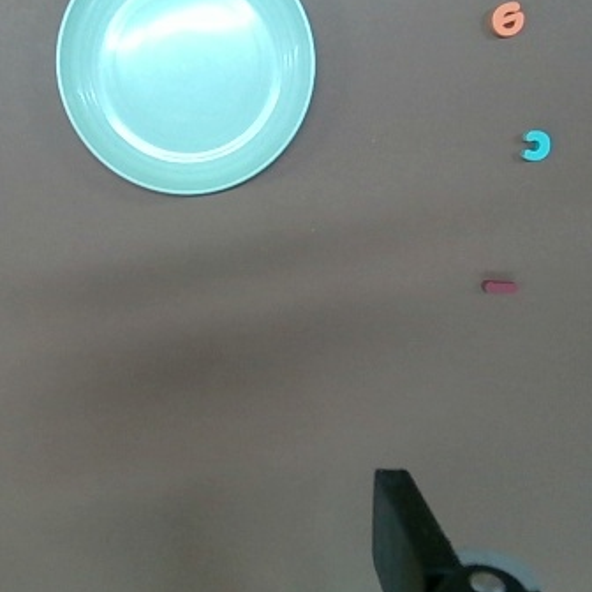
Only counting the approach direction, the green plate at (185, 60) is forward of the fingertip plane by 0.391 m.
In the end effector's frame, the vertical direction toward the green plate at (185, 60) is up.
